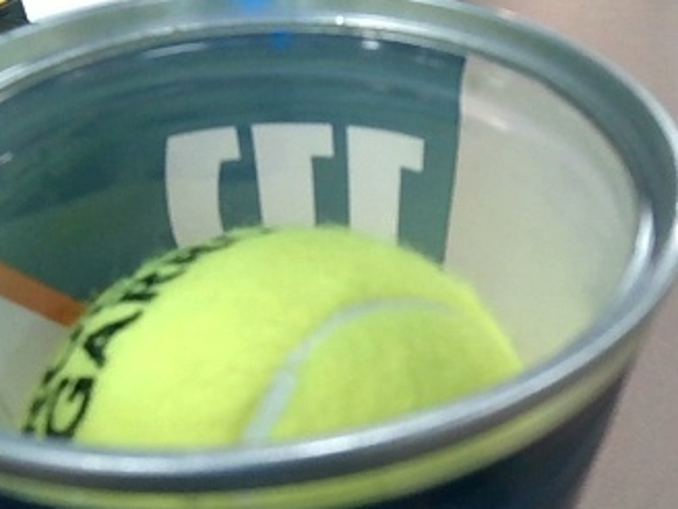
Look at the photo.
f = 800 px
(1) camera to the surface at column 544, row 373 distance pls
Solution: 5.7 centimeters
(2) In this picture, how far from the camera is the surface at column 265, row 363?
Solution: 8.6 centimeters
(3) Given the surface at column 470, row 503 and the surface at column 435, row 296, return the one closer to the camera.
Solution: the surface at column 470, row 503
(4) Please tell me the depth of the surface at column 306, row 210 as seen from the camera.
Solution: 12.4 centimeters
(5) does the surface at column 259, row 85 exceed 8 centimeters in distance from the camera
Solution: yes
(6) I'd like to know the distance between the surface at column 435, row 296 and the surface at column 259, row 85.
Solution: 4.0 centimeters
